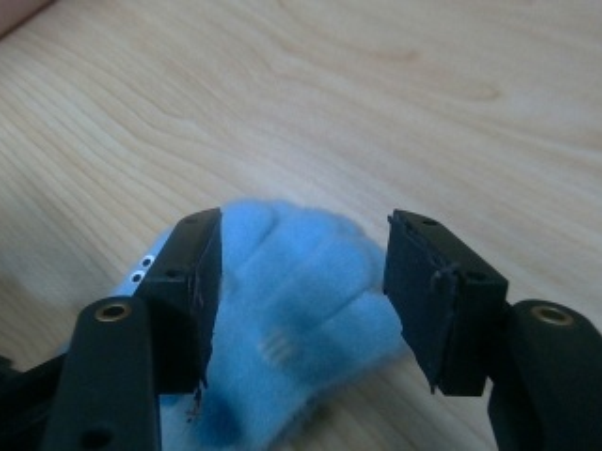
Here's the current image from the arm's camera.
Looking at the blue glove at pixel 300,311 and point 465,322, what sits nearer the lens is point 465,322.
